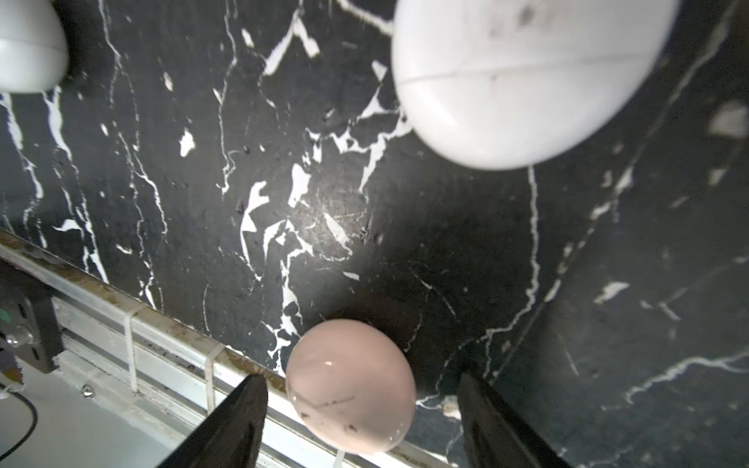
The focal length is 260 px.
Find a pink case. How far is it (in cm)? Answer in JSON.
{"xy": [350, 384], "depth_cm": 8.7}
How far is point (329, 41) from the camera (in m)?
0.077
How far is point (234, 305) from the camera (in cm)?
12.0
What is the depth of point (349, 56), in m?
0.076
